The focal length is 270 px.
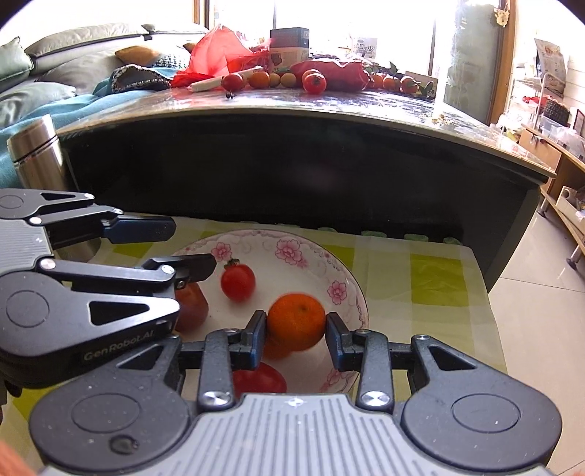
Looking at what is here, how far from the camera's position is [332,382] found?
15.2 centimetres

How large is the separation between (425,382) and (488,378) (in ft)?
0.060

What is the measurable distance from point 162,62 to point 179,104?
1.069 meters

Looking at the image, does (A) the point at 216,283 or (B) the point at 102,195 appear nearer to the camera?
(A) the point at 216,283

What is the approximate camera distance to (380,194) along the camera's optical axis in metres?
0.250

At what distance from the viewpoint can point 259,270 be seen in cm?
24.0

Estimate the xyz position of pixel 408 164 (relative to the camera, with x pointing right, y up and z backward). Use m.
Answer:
(0.103, 0.081, -0.221)

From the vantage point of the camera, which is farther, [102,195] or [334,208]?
[102,195]

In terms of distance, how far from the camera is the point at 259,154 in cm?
24.5

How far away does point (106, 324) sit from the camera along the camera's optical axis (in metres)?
0.077

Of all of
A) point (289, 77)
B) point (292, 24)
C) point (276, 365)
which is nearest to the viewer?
point (276, 365)

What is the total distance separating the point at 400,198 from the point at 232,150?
170 millimetres

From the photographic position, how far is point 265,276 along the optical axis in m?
0.235

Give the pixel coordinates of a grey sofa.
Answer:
(73, 55)

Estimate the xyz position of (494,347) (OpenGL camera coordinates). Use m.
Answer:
(0.166, -0.077, -0.171)

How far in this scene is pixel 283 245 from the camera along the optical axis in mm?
238

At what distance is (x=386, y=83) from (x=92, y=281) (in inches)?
24.09

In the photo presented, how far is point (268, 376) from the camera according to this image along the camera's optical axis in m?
0.147
